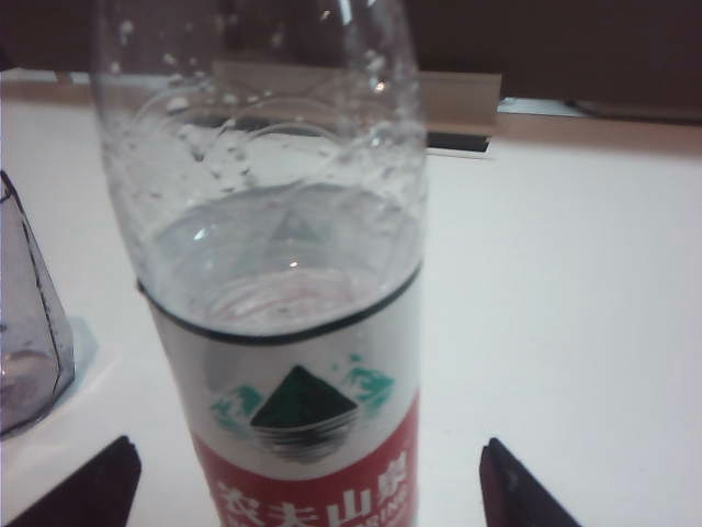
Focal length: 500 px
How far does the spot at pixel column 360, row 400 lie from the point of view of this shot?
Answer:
10.0 cm
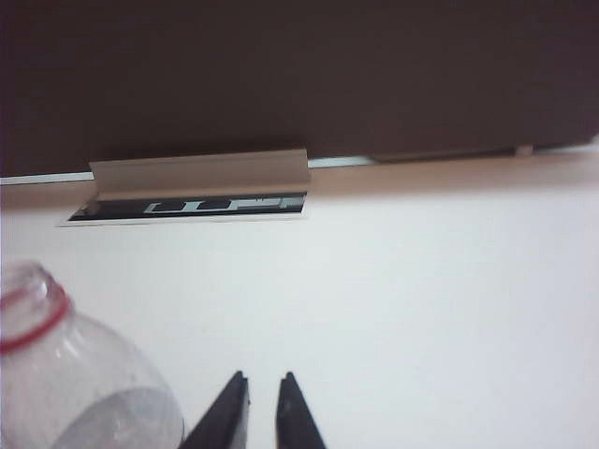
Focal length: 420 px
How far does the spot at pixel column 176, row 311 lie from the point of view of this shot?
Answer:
45.3 cm
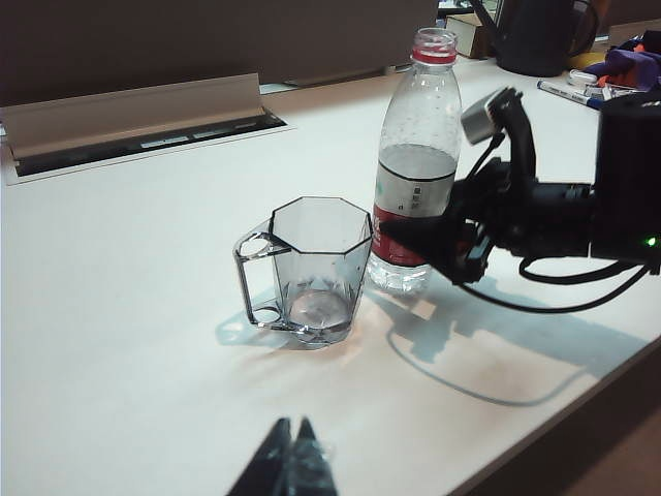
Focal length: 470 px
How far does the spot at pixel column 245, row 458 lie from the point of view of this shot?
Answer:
31.2 cm
